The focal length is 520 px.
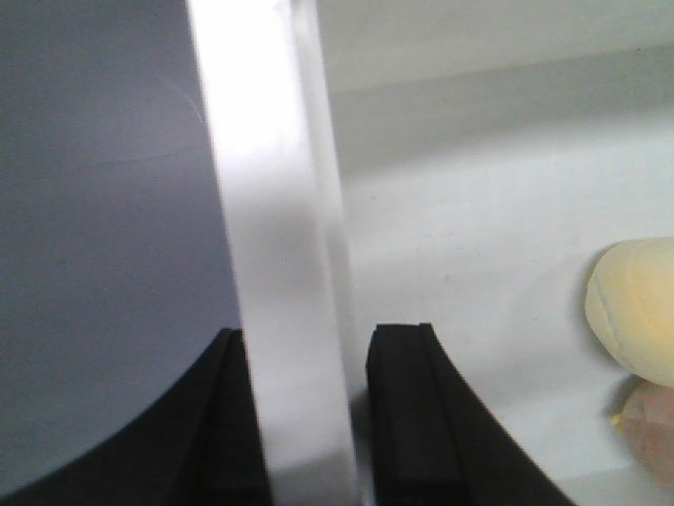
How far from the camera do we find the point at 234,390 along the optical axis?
9.4cm

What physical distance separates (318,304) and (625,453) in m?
0.327

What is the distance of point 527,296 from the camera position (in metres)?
0.316

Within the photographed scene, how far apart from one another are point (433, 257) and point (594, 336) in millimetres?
111

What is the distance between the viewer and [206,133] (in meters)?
0.519

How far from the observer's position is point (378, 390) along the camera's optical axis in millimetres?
93

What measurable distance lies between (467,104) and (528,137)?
1.66 inches

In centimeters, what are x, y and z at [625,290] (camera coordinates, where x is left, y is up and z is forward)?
(-16.0, -3.2, 28.0)

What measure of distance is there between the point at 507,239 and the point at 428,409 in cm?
24.8

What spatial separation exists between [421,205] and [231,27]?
0.790ft

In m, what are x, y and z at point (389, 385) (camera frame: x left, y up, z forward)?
(-0.011, -0.027, 0.091)

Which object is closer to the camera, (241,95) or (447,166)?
(241,95)

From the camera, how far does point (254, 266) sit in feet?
0.264

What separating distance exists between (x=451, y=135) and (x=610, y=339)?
144 mm

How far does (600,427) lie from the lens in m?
0.319

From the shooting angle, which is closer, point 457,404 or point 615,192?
point 457,404

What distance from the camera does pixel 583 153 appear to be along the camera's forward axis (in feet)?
1.035

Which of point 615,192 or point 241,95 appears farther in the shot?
point 615,192

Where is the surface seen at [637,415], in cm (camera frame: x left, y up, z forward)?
(-17.6, -10.5, 29.4)

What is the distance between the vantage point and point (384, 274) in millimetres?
308

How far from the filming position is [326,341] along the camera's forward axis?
8.1 centimetres
